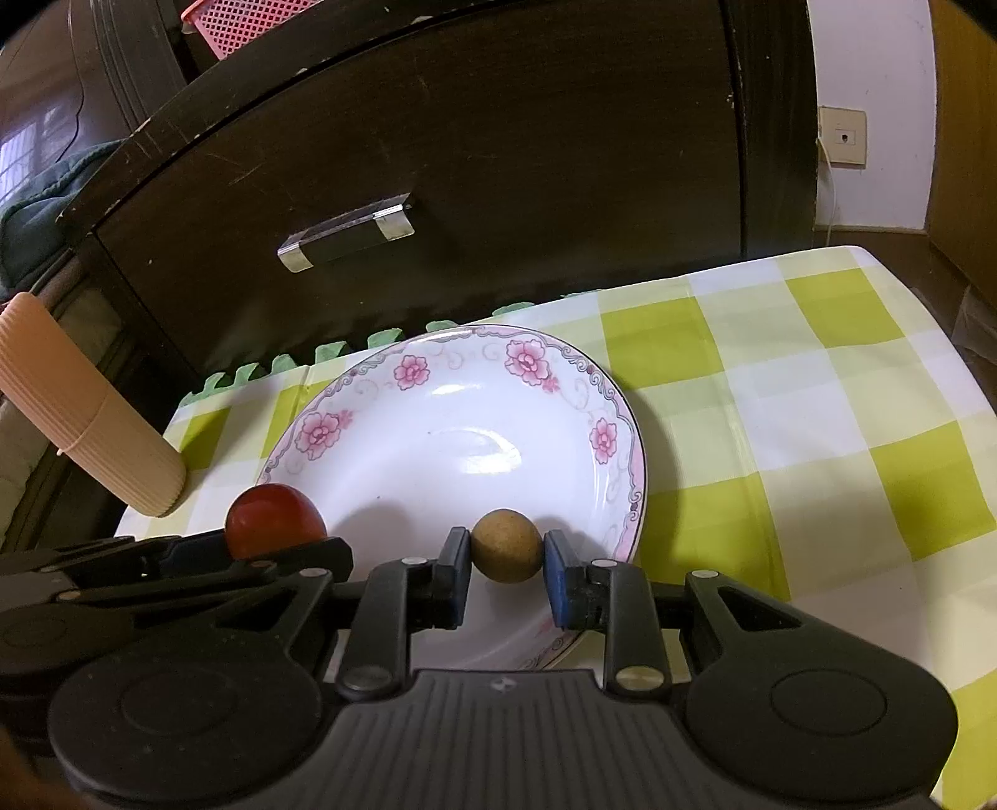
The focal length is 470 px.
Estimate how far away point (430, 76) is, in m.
0.174
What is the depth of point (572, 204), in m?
0.225
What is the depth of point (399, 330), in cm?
30.1
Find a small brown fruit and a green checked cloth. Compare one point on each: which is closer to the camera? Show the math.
Small brown fruit: at (504, 546), depth ~ 13.5 cm
Green checked cloth: at (778, 398), depth ~ 18.3 cm
Compare the depths: 13.5 < 18.3
Closer: small brown fruit
